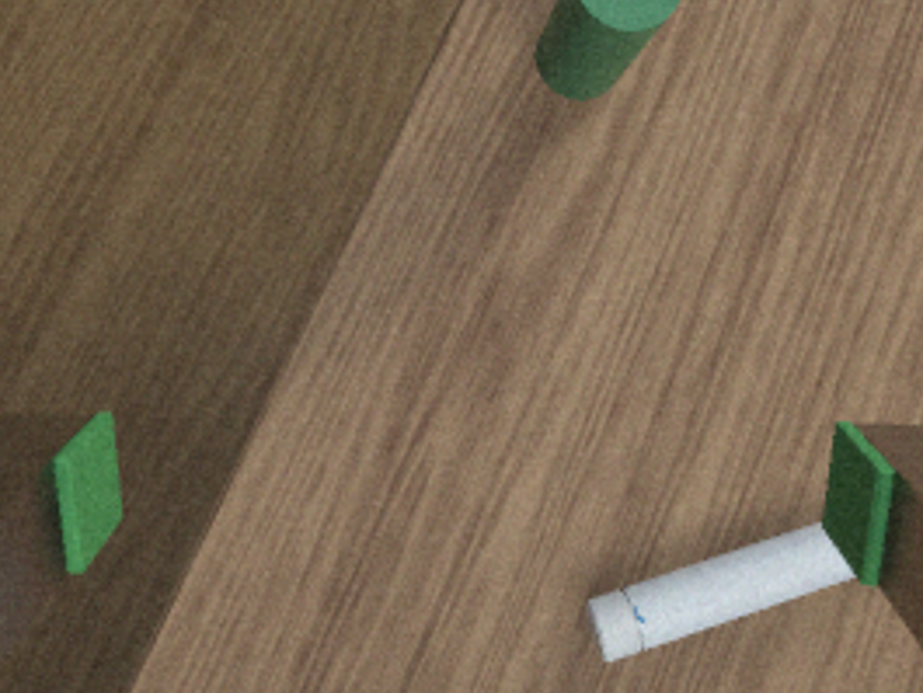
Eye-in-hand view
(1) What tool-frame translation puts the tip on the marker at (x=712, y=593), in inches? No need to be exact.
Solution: Move the gripper 3 inches to the right, 3 inches down and 4 inches forward.
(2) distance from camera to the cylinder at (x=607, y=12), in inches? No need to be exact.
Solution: I'd say 8 inches.
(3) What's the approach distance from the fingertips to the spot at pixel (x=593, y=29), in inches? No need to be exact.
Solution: Approx. 4 inches.
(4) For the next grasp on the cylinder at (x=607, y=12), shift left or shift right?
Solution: right
